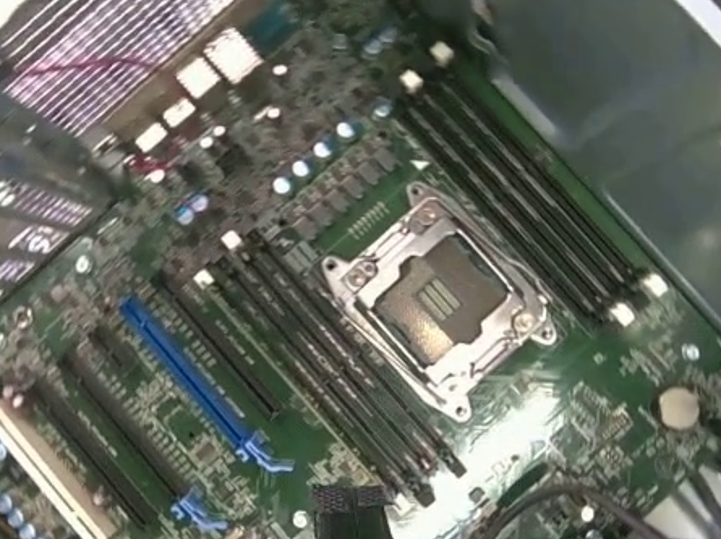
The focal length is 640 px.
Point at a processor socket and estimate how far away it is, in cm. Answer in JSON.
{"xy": [433, 293], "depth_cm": 31.1}
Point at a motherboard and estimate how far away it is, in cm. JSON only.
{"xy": [345, 277], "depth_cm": 31.1}
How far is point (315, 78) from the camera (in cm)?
32.1
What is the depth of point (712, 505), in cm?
31.6
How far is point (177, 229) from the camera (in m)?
0.320
